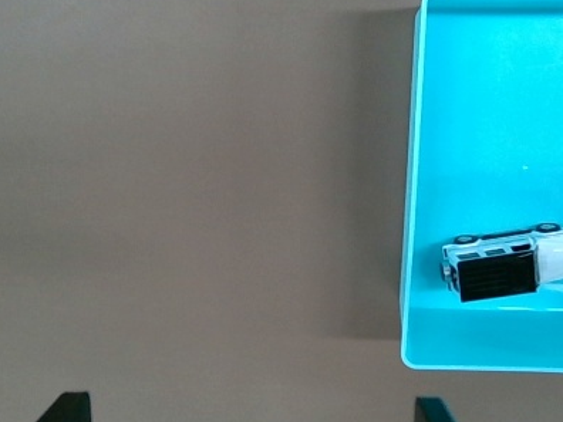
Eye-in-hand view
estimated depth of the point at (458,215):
54.7 centimeters
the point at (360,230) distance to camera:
56.1 centimeters
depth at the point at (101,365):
63.3 centimeters
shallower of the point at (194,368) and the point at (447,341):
the point at (447,341)
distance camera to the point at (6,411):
66.4 centimeters
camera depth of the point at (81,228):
58.7 centimeters
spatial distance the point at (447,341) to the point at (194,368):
28.2 centimeters
